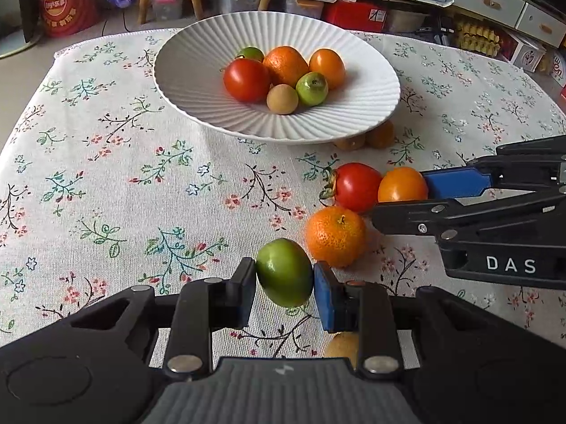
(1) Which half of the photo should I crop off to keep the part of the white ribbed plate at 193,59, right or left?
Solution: Right.
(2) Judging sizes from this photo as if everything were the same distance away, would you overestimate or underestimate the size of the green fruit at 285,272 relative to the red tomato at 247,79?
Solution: Overestimate.
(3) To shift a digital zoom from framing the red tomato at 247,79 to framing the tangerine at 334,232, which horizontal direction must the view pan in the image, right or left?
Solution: Right.
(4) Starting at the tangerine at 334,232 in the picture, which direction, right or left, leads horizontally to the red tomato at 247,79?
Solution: Left.
